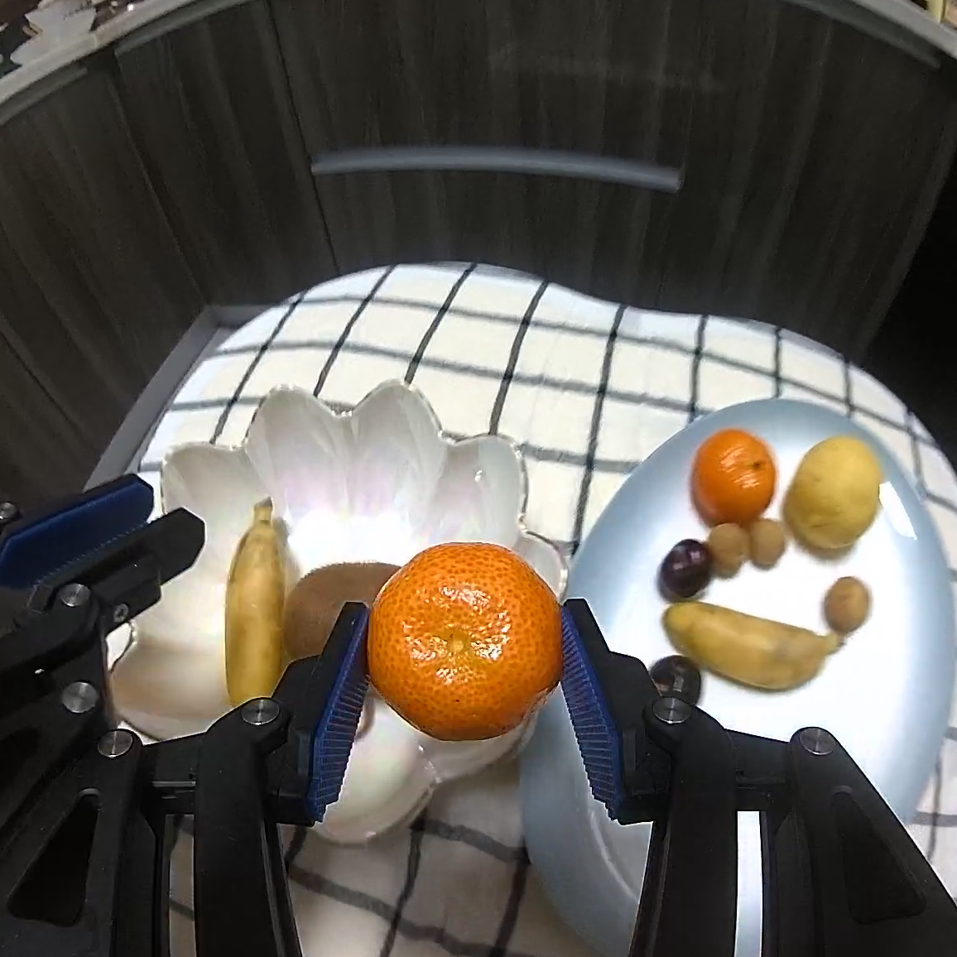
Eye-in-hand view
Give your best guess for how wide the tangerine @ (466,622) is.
4.1 centimeters
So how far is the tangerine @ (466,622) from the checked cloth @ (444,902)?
16.3 centimeters
